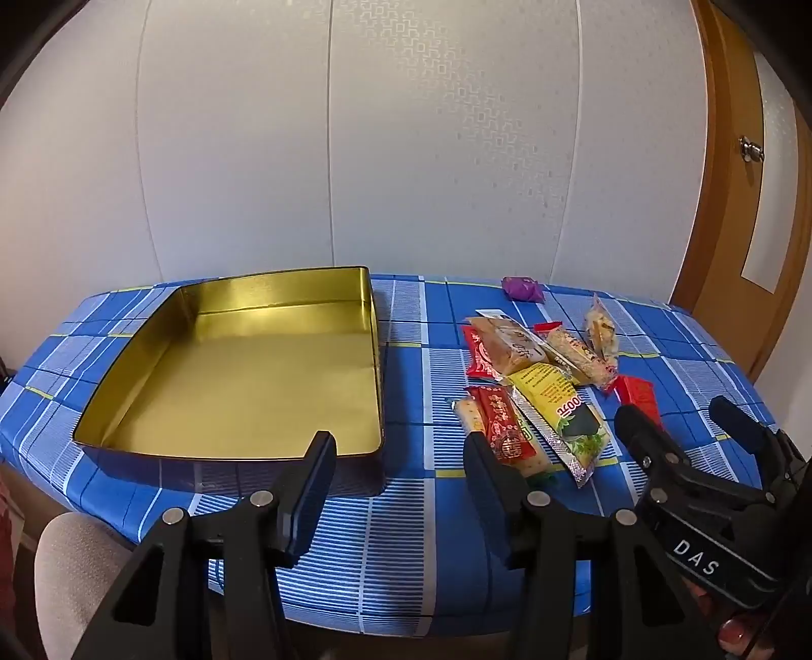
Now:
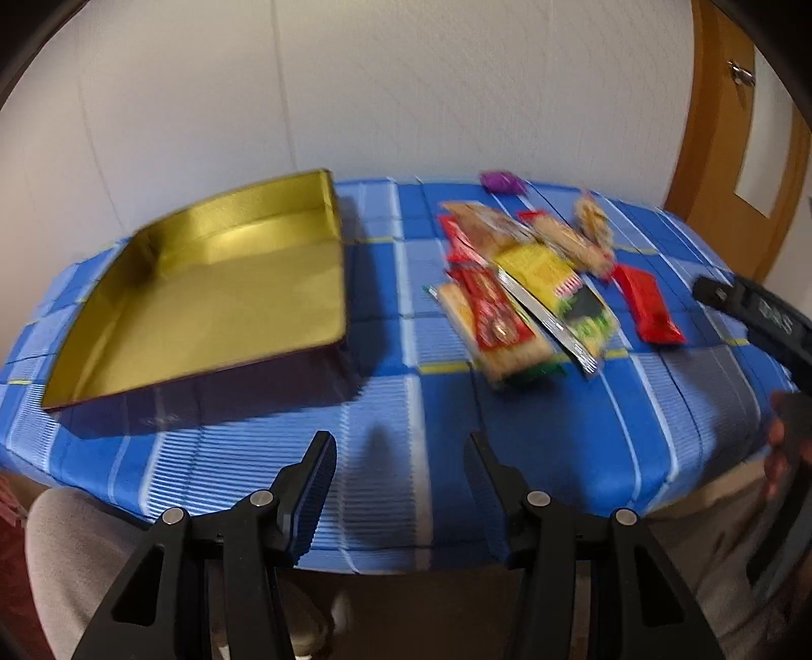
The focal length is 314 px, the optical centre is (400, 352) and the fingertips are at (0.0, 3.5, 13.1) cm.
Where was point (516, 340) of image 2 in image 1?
[519, 456]
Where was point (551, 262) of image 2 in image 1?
[557, 383]
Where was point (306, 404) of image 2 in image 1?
[337, 495]
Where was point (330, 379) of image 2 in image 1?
[363, 478]
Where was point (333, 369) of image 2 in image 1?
[367, 472]
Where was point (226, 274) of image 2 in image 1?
[262, 351]
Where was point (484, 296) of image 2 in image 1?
[496, 418]
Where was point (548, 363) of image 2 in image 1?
[544, 474]
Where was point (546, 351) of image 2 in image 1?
[543, 464]
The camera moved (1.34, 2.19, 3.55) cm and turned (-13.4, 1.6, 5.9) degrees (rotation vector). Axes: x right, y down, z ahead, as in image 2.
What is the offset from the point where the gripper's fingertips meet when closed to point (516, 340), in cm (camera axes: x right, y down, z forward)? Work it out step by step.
Same point in image 1: (519, 456)
Lens distortion: too large to triangulate
Depth ~ 16.9 cm
Right of the camera ~ 6.5 cm
Down from the camera ~ -0.6 cm
Offset = (right, down, depth) - fingertips = (6.5, -0.6, 16.9) - (0.0, 3.5, 13.1) = (6.5, -4.1, 3.8) cm
If I closed now, would that point be between the fingertips? no
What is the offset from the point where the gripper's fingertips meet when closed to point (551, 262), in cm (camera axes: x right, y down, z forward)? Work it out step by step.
Same point in image 1: (557, 383)
Lens distortion: too large to triangulate
Depth ~ 20.1 cm
Right of the camera ~ 10.9 cm
Down from the camera ~ -6.5 cm
Offset = (right, down, depth) - fingertips = (10.9, -6.5, 20.1) - (0.0, 3.5, 13.1) = (10.9, -10.0, 7.0) cm
If I closed now, would that point be between the fingertips? no
